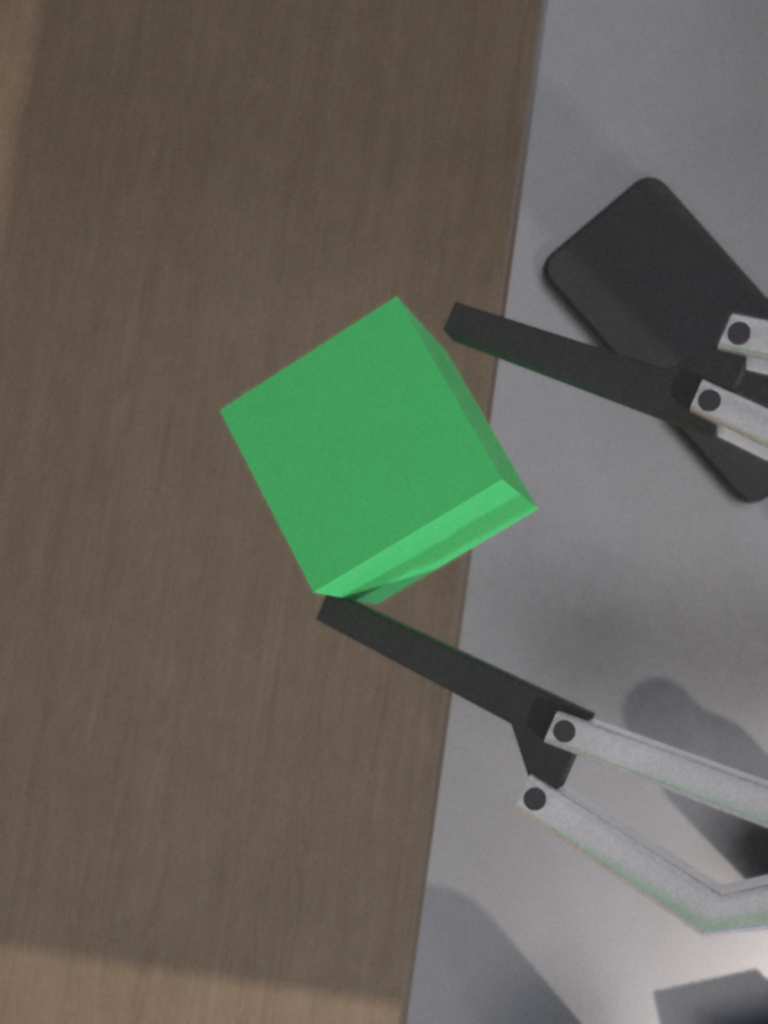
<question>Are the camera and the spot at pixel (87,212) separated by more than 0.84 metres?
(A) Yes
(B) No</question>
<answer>A</answer>
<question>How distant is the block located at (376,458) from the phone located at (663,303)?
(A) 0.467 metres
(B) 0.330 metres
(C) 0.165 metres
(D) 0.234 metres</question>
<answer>B</answer>
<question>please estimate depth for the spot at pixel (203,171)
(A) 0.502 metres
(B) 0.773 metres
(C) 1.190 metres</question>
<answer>C</answer>
